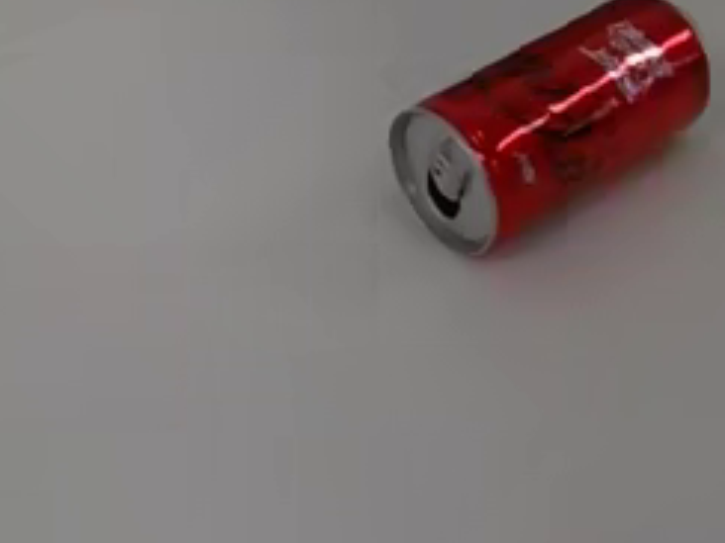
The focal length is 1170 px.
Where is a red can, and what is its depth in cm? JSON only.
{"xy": [485, 161], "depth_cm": 35.7}
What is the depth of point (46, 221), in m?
0.450
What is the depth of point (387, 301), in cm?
37.7
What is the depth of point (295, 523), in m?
0.312
